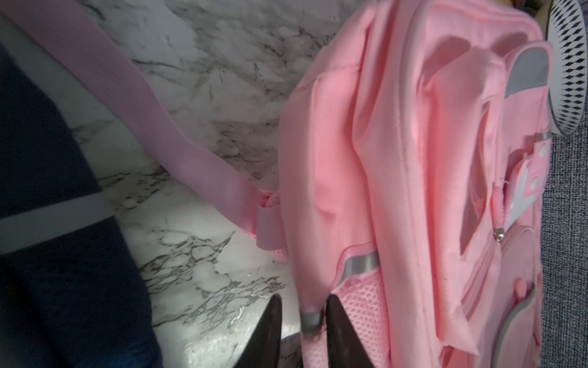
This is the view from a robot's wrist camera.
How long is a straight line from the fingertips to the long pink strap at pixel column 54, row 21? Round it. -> about 17 cm
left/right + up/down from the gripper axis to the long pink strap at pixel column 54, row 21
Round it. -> 11 cm left, 11 cm up
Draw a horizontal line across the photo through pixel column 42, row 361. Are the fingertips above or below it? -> above
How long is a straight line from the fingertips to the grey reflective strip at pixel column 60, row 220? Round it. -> about 10 cm
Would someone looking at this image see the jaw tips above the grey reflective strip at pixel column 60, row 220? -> no
